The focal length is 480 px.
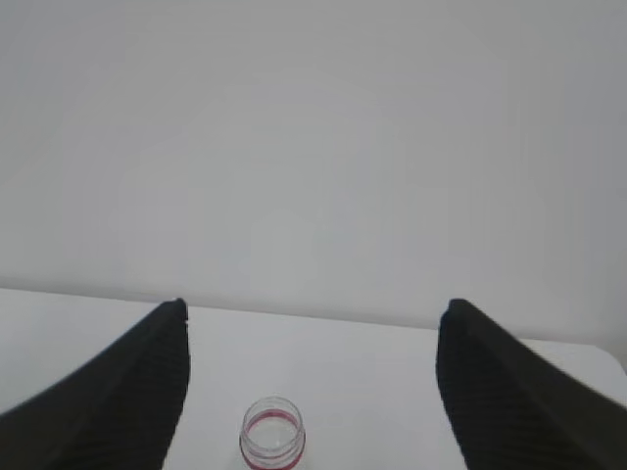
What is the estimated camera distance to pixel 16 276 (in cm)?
62.7

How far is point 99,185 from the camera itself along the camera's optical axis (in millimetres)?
525

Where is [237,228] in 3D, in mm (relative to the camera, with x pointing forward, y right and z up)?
(541, -88, -12)

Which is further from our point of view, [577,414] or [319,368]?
[319,368]

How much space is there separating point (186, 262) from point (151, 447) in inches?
19.94

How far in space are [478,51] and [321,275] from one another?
0.298m

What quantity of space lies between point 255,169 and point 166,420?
1.323 feet

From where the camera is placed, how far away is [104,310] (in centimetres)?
59.4

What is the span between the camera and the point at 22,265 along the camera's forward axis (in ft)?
2.013

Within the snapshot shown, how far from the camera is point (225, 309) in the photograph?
60.0 cm

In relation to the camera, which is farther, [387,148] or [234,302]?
[234,302]

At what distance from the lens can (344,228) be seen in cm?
52.5

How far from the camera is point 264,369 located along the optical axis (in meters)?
0.530

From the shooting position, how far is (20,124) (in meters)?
0.488

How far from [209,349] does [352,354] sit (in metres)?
0.163

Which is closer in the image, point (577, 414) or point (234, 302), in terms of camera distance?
point (577, 414)

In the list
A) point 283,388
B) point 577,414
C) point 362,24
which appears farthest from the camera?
point 283,388

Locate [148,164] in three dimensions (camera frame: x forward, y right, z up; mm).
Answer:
(500, -173, 56)

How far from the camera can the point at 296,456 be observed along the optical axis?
0.233 m

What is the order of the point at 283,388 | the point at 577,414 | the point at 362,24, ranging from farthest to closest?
the point at 283,388 > the point at 362,24 > the point at 577,414

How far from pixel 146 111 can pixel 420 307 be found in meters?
0.380

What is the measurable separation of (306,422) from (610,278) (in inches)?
14.29

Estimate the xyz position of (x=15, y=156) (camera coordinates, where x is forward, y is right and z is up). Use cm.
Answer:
(51.2, -31.7, 6.5)
